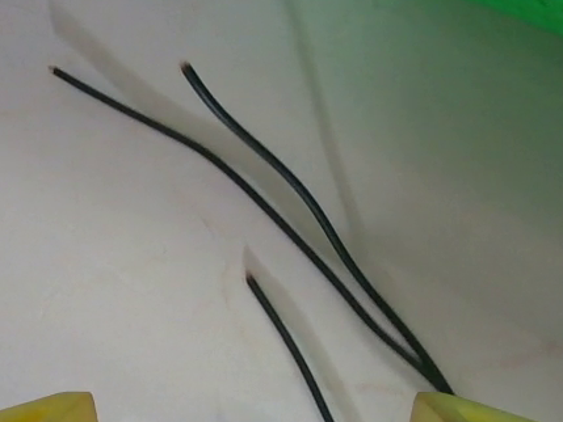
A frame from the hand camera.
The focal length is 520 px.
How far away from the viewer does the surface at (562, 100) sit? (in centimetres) 17.1
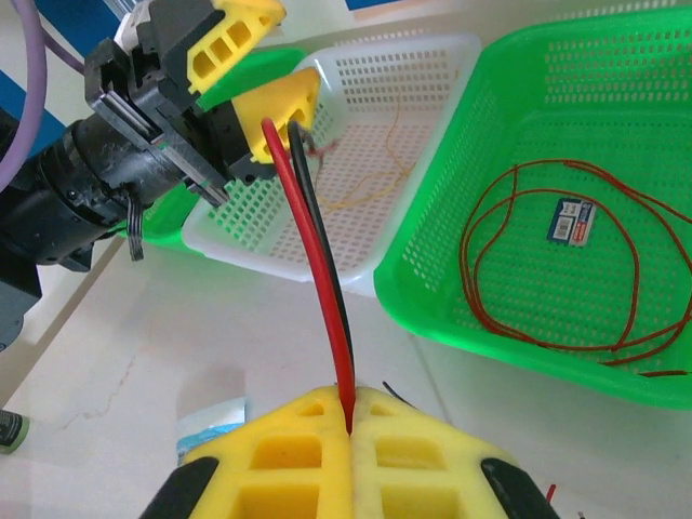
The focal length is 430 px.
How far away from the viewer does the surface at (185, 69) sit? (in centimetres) 19.8
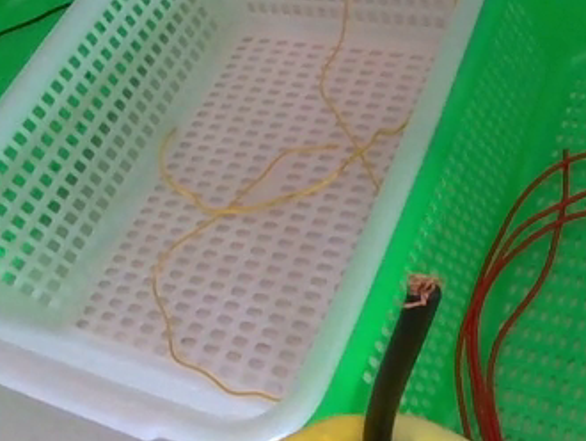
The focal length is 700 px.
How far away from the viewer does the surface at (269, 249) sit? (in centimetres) 43.8
